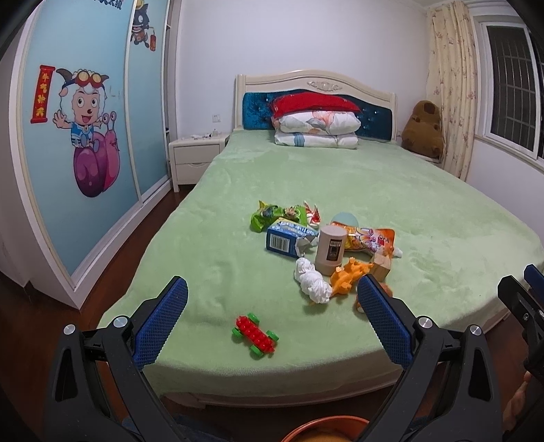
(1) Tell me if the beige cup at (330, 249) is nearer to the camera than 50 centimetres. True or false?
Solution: true
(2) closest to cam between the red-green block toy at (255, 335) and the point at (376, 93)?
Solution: The red-green block toy at (255, 335) is the nearer one.
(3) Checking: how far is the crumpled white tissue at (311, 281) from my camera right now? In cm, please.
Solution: I'd say 29.8 centimetres.
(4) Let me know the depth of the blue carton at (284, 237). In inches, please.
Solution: It's roughly 14.8 inches from the lens.
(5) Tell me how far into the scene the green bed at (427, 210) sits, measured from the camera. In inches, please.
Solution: 23.9 inches.
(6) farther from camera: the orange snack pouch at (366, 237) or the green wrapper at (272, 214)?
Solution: the green wrapper
